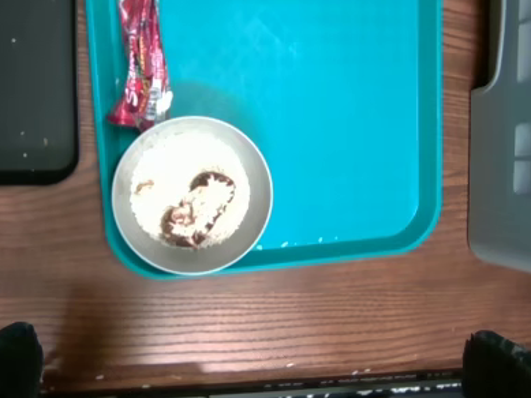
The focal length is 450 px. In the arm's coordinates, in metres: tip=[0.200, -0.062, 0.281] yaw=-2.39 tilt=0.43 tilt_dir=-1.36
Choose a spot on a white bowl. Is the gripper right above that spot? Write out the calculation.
White bowl: pixel (175, 259)
Where the gripper would land: (175, 203)
Offset right in the picture ≈ 0.000 m
Offset up in the picture ≈ -0.042 m
Picture right, in the arm's axes = (cos(yaw), sin(yaw)) = (cos(-2.39), sin(-2.39)) = (-0.731, -0.683)
Picture up, in the arm's axes = (-sin(yaw), cos(yaw)) = (0.683, -0.731)
Move = offset right · picture right + offset up · picture up = 0.000 · (-0.731, -0.683) + (-0.042) · (0.683, -0.731) = (-0.029, 0.031) m
Goal = tip + move = (0.200, -0.062) + (-0.029, 0.031) = (0.171, -0.031) m
Distance to move = √((-0.029)² + 0.031²) = 0.042 m
Lined up (within 0.02 m)? 0.042 ≥ 0.02, so no
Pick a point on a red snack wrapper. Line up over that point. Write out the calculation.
Red snack wrapper: pixel (141, 108)
Where the gripper would land: (175, 203)
Offset right in the picture ≈ -0.025 m
Offset up in the picture ≈ 0.073 m
Picture right, in the arm's axes = (cos(yaw), sin(yaw)) = (cos(-2.39), sin(-2.39)) = (-0.731, -0.683)
Picture up, in the arm's axes = (-sin(yaw), cos(yaw)) = (0.683, -0.731)
Move = offset right · picture right + offset up · picture up = -0.025 · (-0.731, -0.683) + 0.073 · (0.683, -0.731) = (0.068, -0.036) m
Goal = tip + move = (0.200, -0.062) + (0.068, -0.036) = (0.268, -0.098) m
Distance to move = √(0.068² + (-0.036)²) = 0.077 m
Lined up before moving (within 0.02 m)? 0.077 ≥ 0.02, so no
